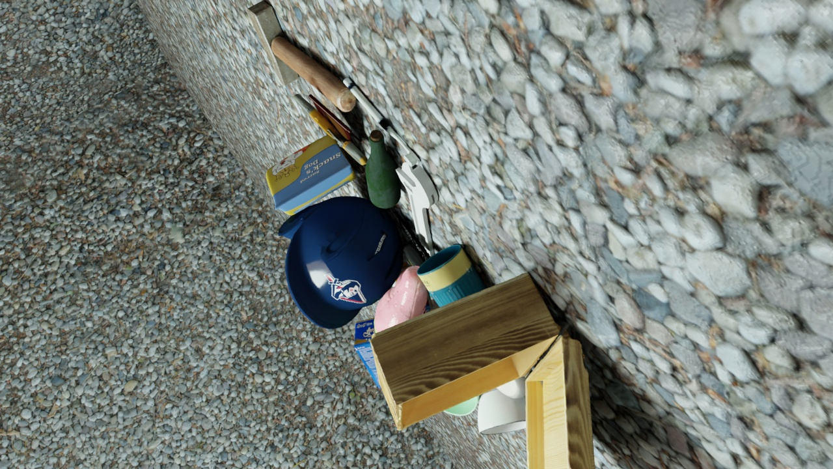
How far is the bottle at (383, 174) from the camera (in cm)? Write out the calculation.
Opposite edges: (374, 129), (388, 208)
Real size ≈ 12.9 cm
Size in pixels = √((388 - 374)² + (208 - 129)²) = 80 px
Focal length ≈ 600 px
Distance = focal length × real size / size in pixels = 600 × 12.9 / 80 = 96.8 cm
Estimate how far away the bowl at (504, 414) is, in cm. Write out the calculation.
Opposite edges: (477, 413), (525, 413)
Real size ≈ 8.9 cm
Size in pixels = 525 - 477 = 48 px
Distance = focal length × real size / size in pixels = 600 × 8.9 / 48 = 111.2 cm
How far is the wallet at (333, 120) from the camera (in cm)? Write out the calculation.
Opposite edges: (308, 95), (354, 140)
Real size ≈ 11.0 cm
Size in pixels = √((354 - 308)² + (140 - 95)²) = 64 px
Distance = focal length × real size / size in pixels = 600 × 11.0 / 64 = 103.1 cm
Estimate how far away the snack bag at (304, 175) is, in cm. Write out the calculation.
Opposite edges: (271, 195), (345, 154)
Real size ≈ 16.1 cm
Size in pixels = √((345 - 271)² + (195 - 154)²) = 85 px
Distance = focal length × real size / size in pixels = 600 × 16.1 / 85 = 113.6 cm
